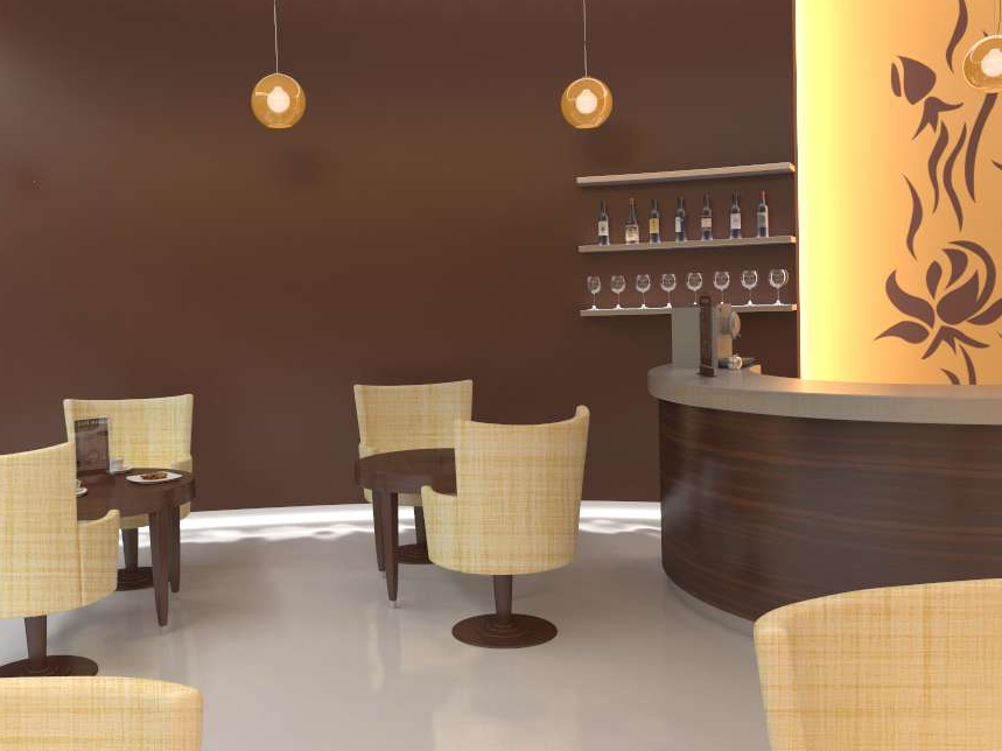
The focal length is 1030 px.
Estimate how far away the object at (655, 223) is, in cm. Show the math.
Opposite edges: (653, 198), (654, 243)
Real span ≈ 29.5 cm
Span in pixels = √((654 - 653)² + (243 - 198)²) = 45 px
Distance from the camera = focal length × real span / span in pixels = 1030 × 29.5 / 45 = 675.2 cm
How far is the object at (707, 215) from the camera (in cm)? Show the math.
Opposite edges: (706, 194), (706, 240)
Real span ≈ 29.3 cm
Span in pixels = 240 - 194 = 46 px
Distance from the camera = focal length × real span / span in pixels = 1030 × 29.3 / 46 = 656.1 cm
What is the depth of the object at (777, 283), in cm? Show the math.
Opposite edges: (778, 269), (778, 305)
Real span ≈ 22.5 cm
Span in pixels = 305 - 269 = 36 px
Distance from the camera = focal length × real span / span in pixels = 1030 × 22.5 / 36 = 643.8 cm
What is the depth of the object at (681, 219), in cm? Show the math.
Opposite edges: (679, 196), (681, 242)
Real span ≈ 29.7 cm
Span in pixels = √((681 - 679)² + (242 - 196)²) = 46 px
Distance from the camera = focal length × real span / span in pixels = 1030 × 29.7 / 46 = 665.0 cm
